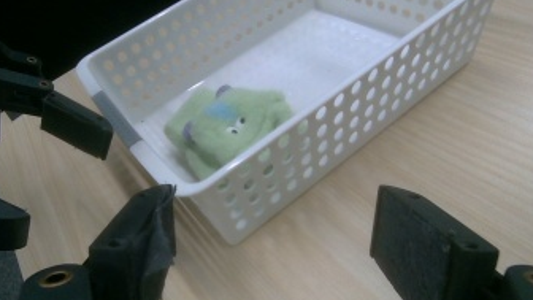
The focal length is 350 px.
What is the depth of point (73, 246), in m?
0.29
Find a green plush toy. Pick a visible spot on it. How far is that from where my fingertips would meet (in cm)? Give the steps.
Where the fingertips would meet: pixel (269, 204), depth ≈ 11.2 cm
Green plush toy: pixel (224, 118), depth ≈ 26.1 cm
Ahead = object depth − fingertip depth = 26.1 − 11.2 = 14.9 cm
Right of the fingertips ≈ -2.2 cm
Down from the fingertips ≈ -5.6 cm
Distance = √(ahead² + right² + down²) = √(14.9² + (-2.2)² + (-5.6)²) = 16.1 cm
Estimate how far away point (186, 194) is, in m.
0.18
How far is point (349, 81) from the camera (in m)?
0.20
